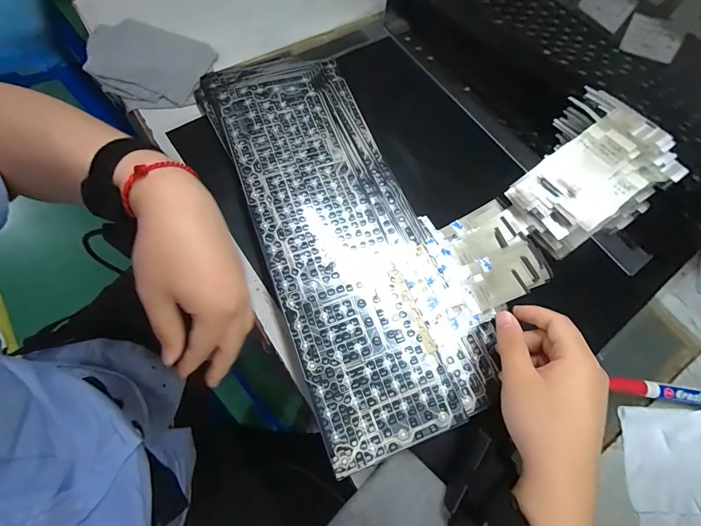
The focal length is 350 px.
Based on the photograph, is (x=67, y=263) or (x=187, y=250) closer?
(x=187, y=250)

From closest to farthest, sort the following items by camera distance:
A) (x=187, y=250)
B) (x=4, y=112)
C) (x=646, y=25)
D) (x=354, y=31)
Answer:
(x=187, y=250) → (x=4, y=112) → (x=646, y=25) → (x=354, y=31)

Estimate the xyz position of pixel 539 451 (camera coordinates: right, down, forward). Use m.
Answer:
(0.133, 0.132, 0.247)

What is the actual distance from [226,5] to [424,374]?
1.819 feet

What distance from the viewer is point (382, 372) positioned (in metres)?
0.314

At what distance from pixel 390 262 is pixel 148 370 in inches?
15.23

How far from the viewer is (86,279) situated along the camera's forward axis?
1.227 metres

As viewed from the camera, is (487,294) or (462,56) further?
(462,56)

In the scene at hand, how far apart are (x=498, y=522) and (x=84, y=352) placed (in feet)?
1.797

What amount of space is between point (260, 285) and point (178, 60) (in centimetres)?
32.1

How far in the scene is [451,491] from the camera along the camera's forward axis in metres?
0.299

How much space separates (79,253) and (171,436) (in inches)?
41.32

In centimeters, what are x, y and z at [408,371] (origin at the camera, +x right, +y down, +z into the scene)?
(5.2, 9.7, 31.5)

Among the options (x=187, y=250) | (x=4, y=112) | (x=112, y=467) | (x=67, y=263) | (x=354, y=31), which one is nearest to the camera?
(x=187, y=250)

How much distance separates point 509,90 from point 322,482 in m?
0.620

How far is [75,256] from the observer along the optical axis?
1185 millimetres

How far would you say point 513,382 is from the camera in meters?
0.271

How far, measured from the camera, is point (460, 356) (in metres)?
0.320

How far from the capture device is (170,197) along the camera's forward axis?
0.246 meters

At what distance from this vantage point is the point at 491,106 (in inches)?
19.05

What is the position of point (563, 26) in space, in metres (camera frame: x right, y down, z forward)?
(0.270, -0.299, 0.446)

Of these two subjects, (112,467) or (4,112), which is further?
(112,467)

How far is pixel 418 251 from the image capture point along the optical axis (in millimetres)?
360
